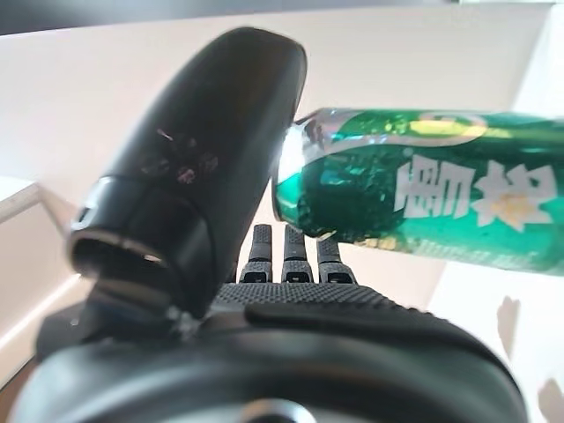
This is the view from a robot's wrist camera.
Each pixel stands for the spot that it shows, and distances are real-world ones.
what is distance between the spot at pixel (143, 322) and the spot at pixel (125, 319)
approximately 0.3 cm
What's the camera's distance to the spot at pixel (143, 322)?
approximately 4.9 cm
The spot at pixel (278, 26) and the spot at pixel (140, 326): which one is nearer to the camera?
the spot at pixel (140, 326)
